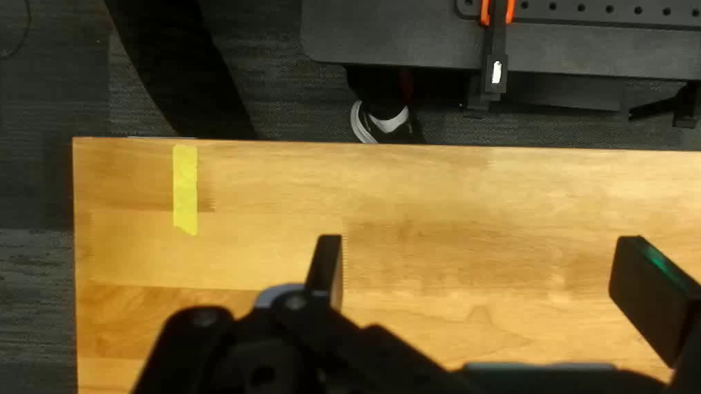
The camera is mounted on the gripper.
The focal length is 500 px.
Operator: Is there a yellow tape strip in this image? Yes or no?
Robot: yes
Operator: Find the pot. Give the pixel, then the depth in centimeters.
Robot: can't see any pot
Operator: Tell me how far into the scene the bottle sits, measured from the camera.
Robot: bottle not visible
